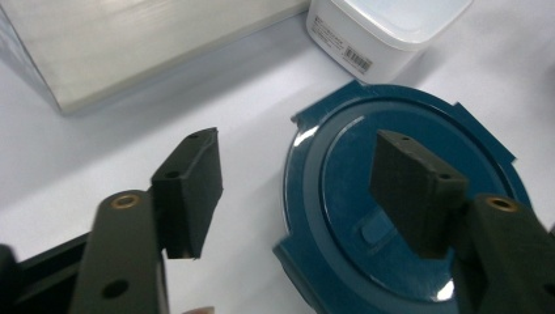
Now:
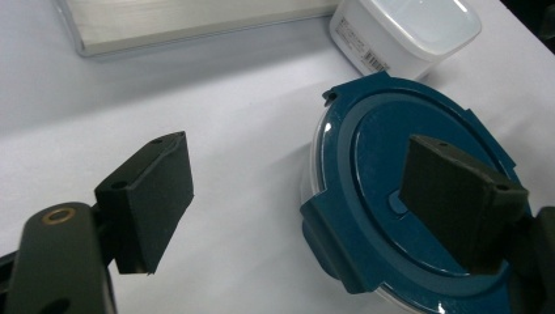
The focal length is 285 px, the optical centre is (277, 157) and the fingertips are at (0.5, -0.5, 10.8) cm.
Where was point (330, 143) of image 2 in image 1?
[296, 177]
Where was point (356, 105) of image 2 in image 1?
[325, 126]
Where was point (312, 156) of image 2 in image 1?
[281, 191]
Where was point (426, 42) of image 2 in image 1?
[406, 31]
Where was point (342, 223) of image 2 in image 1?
[311, 265]
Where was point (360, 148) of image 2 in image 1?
[328, 177]
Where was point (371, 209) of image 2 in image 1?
[342, 245]
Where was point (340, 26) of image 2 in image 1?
[316, 25]
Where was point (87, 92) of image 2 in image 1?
[71, 150]
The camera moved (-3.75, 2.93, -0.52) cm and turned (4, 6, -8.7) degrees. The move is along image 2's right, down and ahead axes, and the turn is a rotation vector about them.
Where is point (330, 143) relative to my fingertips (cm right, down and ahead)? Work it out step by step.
Match in image 1: (296, 177)
Lens distortion: small
With the camera's turn undone = (296, 177) rotated by (-4, -6, 8.7) degrees = (261, 197)
Parallax in x = 261 - 330 = -69 px
Pixels from centre = 261 - 277 = -16 px
Depth = (focal length · move right - pixels from centre · move ahead) / parallax = (285 · (-3.75) - (-16) · (-0.52)) / (-69) = (-1068.75 - 8.32) / (-69) = -1077.07 / (-69) = 15.6 cm
Right of the camera = (x - centre x) · depth / focal length = (330 - 277) · 15.6 / 285 = 2.9 cm
Down from the camera = (y - centre y) · depth / focal length = (143 - 157) · 15.6 / 285 = -0.8 cm
Offset = (right, down, depth) - fingertips = (2.9, -0.8, 15.6) - (0.5, -0.5, 10.8) = (2.4, -0.3, 4.8) cm
Between the fingers? no
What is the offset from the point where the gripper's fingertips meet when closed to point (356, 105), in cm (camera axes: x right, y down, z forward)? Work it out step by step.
Match in image 1: (325, 126)
Lens distortion: small
With the camera's turn undone = (325, 126) rotated by (-4, -6, 8.7) degrees = (297, 151)
Parallax in x = 297 - 356 = -59 px
Pixels from centre = 297 - 277 = 20 px
Depth = (focal length · move right - pixels from centre · move ahead) / parallax = (285 · (-3.75) - 20 · (-0.52)) / (-59) = (-1068.75 - (-10.4)) / (-59) = -1058.35 / (-59) = 17.9 cm
Right of the camera = (x - centre x) · depth / focal length = (356 - 277) · 17.9 / 285 = 5.0 cm
Down from the camera = (y - centre y) · depth / focal length = (105 - 157) · 17.9 / 285 = -3.3 cm
Offset = (right, down, depth) - fingertips = (5.0, -3.3, 17.9) - (0.5, -0.5, 10.8) = (4.5, -2.8, 7.1) cm
Between the fingers? no
